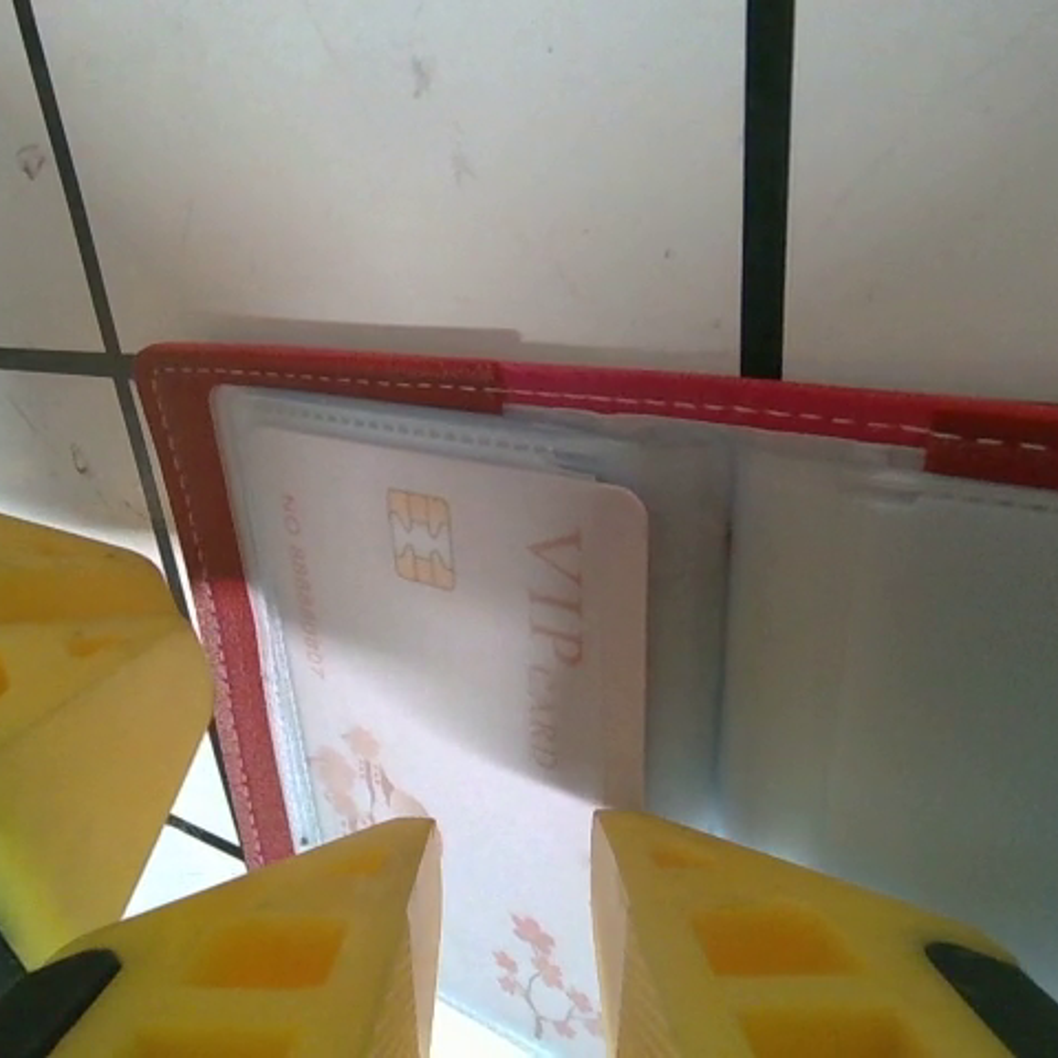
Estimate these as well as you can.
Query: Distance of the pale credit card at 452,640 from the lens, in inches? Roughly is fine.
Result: It's about 4 in away.
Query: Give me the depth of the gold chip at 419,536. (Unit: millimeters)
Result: The gold chip at 419,536 sits about 102 mm away.
